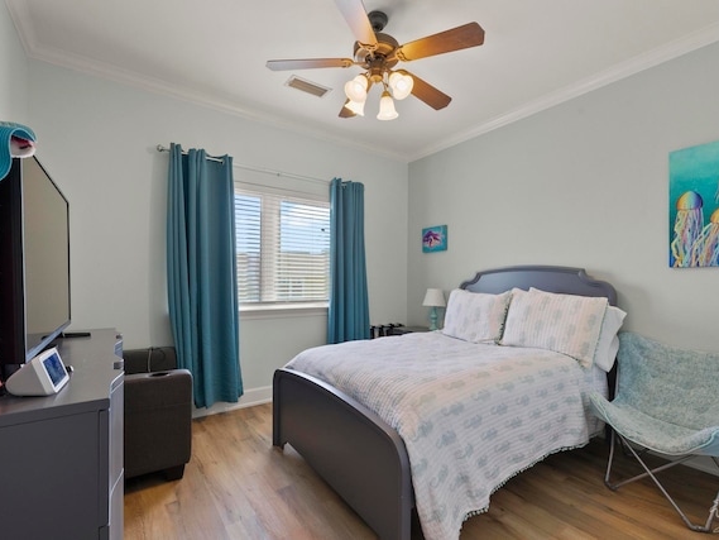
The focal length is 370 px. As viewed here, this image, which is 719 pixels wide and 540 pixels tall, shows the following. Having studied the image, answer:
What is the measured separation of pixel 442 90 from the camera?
2.92 meters

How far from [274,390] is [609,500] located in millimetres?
2075

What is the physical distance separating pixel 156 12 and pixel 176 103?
3.22 ft

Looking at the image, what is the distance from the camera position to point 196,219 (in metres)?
3.05

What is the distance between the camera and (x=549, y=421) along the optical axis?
6.65ft

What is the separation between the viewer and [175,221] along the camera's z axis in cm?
293

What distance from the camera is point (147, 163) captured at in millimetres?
2975

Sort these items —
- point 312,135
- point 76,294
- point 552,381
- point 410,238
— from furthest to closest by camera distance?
1. point 410,238
2. point 312,135
3. point 76,294
4. point 552,381

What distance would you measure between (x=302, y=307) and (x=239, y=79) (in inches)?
81.8

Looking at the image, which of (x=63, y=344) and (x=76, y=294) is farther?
(x=76, y=294)

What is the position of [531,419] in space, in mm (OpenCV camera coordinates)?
(939, 812, 1947)

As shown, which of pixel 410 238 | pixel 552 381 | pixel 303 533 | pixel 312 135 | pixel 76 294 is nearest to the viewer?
pixel 303 533

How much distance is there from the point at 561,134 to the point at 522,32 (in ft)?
3.42

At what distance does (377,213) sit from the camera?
425 cm

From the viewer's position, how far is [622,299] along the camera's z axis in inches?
100

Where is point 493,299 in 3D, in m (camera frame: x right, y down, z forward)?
(1.13, 0.24, 3.01)

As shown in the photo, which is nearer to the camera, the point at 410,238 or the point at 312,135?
the point at 312,135

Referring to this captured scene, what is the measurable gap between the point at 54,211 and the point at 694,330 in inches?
141

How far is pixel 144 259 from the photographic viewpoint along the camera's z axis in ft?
9.69

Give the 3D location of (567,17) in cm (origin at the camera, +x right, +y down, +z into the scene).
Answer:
(122, -147, 207)

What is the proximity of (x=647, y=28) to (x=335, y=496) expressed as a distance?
3.30 metres

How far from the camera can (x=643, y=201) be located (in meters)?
2.45

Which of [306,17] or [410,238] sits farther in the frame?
[410,238]
